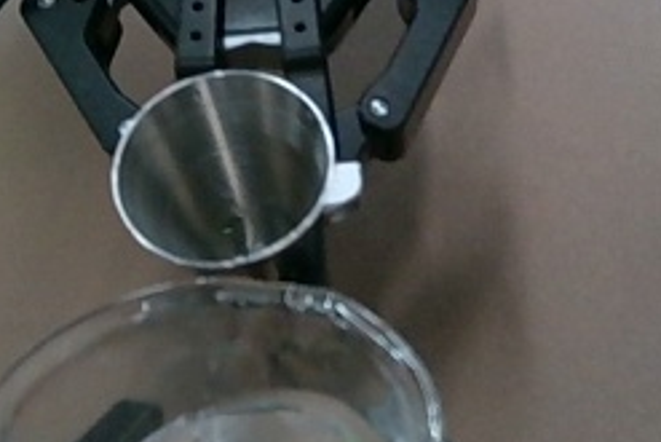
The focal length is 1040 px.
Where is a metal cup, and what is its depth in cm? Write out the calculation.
Location: (226, 172)
Opposite edges: (111, 171), (333, 171)
Size in pixels = 333 - 111 = 222 px
Real size ~ 4.9 cm
Distance = focal length * real size / size in pixels = 1040 * 4.9 / 222 = 23.0 cm
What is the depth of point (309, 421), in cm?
14.8
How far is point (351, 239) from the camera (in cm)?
37.3
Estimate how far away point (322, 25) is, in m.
0.26
